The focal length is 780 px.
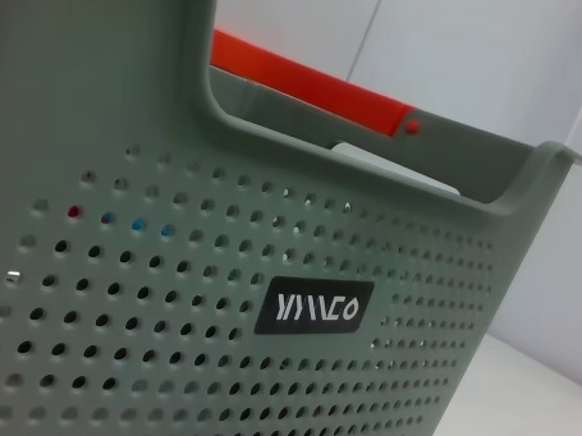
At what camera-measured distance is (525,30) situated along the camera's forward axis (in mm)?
770

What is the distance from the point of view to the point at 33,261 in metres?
0.204

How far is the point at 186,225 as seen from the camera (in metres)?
0.230

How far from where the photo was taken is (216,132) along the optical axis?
220 millimetres

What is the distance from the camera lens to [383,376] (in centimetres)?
33.7

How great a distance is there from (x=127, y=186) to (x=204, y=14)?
0.166 feet

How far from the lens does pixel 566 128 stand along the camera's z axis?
2.955ft

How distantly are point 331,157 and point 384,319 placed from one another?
0.322 ft

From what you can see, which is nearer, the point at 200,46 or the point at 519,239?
the point at 200,46

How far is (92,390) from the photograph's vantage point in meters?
0.231

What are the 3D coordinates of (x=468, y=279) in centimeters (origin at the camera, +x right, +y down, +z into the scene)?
(8.1, 2.8, 35.9)

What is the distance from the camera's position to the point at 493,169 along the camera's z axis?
44.2 centimetres

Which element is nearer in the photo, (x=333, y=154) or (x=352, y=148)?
(x=333, y=154)

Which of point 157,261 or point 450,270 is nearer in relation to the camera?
point 157,261

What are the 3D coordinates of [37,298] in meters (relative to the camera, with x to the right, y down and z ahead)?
(-0.069, 0.022, 0.209)

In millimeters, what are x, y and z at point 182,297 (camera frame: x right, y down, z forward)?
(-34, 25, 240)

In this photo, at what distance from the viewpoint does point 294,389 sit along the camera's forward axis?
11.57 inches

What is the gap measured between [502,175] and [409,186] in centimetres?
17.0

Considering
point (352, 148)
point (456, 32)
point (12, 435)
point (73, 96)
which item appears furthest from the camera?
point (456, 32)

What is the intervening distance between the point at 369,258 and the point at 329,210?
3.6 cm

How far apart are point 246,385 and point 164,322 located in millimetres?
49

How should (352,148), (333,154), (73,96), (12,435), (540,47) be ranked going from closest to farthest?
(73,96)
(12,435)
(333,154)
(352,148)
(540,47)

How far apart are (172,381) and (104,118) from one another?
3.70 inches
